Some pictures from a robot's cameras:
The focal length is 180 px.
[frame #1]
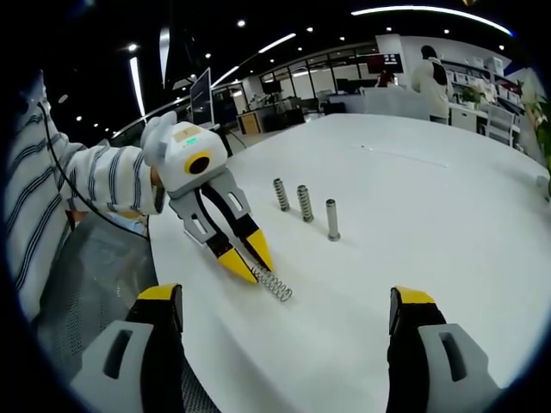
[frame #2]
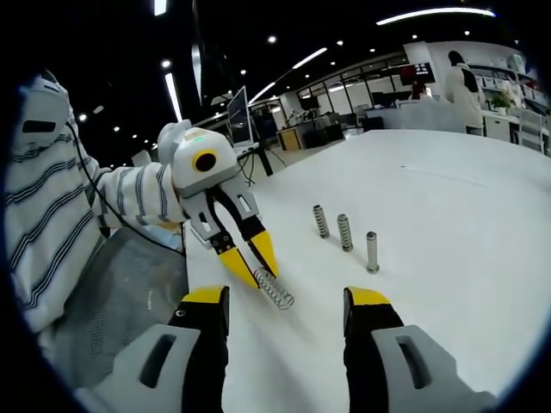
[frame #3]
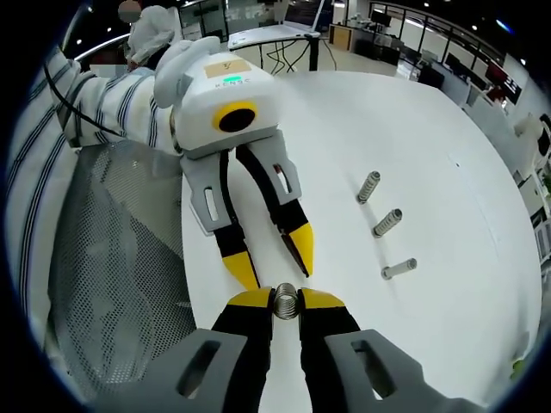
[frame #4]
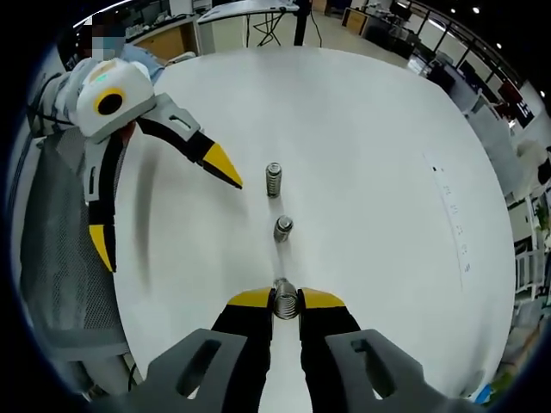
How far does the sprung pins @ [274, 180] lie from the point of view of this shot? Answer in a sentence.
From the viewpoint of this photo, the sprung pins @ [274, 180] are 17.8 centimetres away.

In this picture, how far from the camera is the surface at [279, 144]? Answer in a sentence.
In this image, the depth of the surface at [279, 144] is roughly 24.6 centimetres.

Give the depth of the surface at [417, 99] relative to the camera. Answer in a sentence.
Along the camera's viewing axis, the surface at [417, 99] is 36.4 centimetres out.

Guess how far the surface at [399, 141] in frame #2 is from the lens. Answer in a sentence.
Relative to the camera, the surface at [399, 141] in frame #2 sits at a depth of 64.1 centimetres.

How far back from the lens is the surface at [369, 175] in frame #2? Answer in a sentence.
Seen from the camera, the surface at [369, 175] in frame #2 lies at a depth of 44.3 centimetres.

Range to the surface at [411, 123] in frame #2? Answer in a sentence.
The distance from the camera to the surface at [411, 123] in frame #2 comes out to 86.1 centimetres.

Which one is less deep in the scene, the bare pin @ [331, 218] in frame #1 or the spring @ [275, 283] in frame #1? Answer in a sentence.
Weighing the bare pin @ [331, 218] in frame #1 against the spring @ [275, 283] in frame #1 for camera distance, the nearer is the spring.

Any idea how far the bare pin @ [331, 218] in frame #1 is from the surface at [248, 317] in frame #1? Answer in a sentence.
The Euclidean distance from the bare pin @ [331, 218] in frame #1 to the surface at [248, 317] in frame #1 measures 15.2 centimetres.

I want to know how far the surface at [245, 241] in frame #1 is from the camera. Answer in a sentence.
The range from the camera to the surface at [245, 241] in frame #1 is 19.9 centimetres.

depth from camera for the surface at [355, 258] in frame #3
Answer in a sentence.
The camera is separated from the surface at [355, 258] in frame #3 by 20.6 centimetres.

